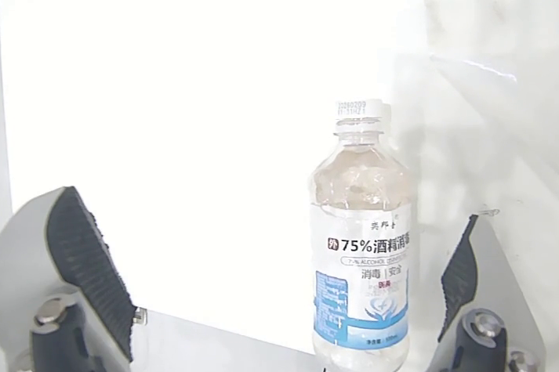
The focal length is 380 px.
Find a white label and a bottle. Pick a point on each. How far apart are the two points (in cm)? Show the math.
White label: pixel (358, 247), depth ≈ 22.1 cm
Bottle: pixel (362, 189), depth ≈ 21.9 cm
Difference across the image ≈ 3.4 cm
Depth difference = 22.1 - 21.9 = 0.2 cm
Distance = √(difference across the image² + depth difference²) = √(3.4² + 0.2²) = 3.4 cm
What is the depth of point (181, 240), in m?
0.329
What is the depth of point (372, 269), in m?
0.222
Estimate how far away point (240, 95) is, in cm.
28.4
